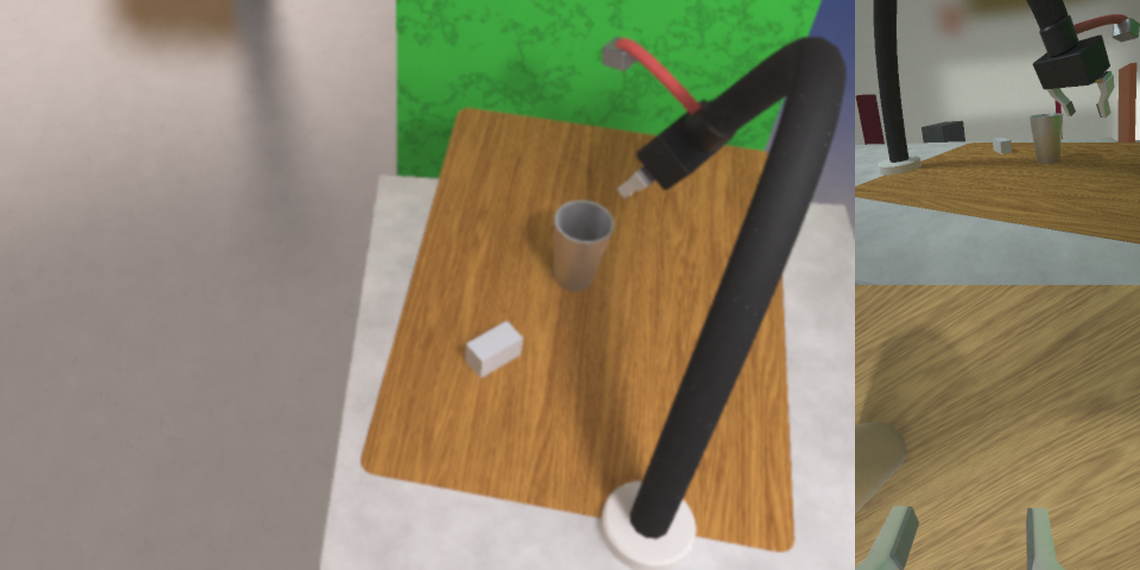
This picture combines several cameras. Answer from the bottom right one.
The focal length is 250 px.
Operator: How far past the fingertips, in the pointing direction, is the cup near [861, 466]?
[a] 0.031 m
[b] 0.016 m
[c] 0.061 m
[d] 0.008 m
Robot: [a]
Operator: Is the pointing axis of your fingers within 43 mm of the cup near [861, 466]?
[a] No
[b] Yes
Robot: [a]
